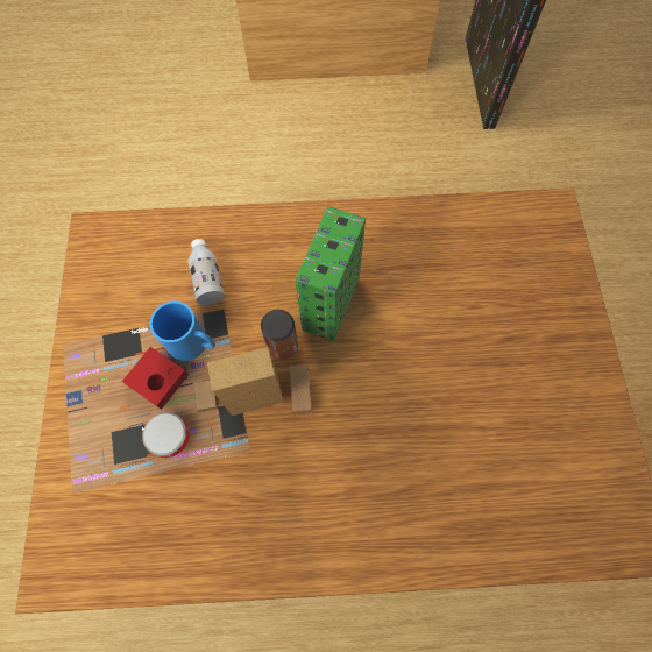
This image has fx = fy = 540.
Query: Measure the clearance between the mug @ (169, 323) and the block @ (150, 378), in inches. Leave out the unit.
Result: 0.5
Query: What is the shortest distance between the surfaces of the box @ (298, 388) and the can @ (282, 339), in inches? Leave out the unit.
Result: 1.1
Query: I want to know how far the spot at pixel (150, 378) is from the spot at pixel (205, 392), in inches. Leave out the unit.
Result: 4.6
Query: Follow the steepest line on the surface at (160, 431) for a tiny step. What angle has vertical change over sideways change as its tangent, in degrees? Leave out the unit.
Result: 0
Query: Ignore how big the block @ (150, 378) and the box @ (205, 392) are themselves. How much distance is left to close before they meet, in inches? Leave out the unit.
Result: 1.1
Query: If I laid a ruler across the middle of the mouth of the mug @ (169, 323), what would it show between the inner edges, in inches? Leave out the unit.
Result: 3.1
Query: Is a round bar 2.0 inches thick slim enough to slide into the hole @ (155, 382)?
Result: No
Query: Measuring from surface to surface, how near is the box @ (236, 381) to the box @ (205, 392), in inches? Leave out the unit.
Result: 0.9
